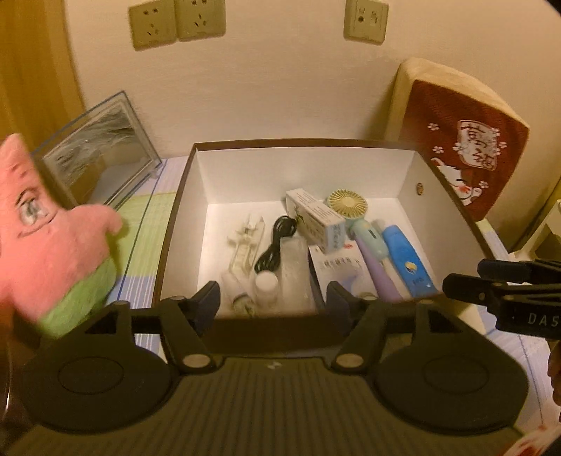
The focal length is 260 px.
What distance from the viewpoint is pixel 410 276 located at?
32.3cm

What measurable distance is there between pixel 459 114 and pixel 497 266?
244mm

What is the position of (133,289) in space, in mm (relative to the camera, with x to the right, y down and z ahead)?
(-193, 92, 314)

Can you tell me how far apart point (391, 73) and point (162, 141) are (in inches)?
19.38

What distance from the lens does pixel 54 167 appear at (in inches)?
11.30

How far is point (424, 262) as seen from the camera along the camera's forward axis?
0.346 metres

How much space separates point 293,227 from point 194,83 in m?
0.320

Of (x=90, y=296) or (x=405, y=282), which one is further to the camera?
(x=405, y=282)

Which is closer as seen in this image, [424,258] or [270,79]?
[424,258]

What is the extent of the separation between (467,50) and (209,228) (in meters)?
0.676

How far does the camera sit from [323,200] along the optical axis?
428 mm

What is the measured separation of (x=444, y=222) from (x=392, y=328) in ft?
0.973

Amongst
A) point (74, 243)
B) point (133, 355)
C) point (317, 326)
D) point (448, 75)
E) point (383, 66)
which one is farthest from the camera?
point (383, 66)

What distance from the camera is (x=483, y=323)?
271mm

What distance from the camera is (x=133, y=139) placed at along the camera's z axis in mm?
422

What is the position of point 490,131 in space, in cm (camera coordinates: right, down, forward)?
(33.0, -13.9, 27.9)

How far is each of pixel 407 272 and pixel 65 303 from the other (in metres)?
0.433

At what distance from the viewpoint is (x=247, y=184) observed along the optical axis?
39.7 cm

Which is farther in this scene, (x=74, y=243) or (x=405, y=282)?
(x=405, y=282)

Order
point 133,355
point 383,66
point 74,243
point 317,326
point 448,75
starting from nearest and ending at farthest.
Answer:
point 133,355, point 317,326, point 74,243, point 448,75, point 383,66

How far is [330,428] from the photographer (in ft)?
0.127

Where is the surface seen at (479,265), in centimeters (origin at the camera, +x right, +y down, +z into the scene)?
(20.1, 4.2, 19.6)

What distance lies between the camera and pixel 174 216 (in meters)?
0.258
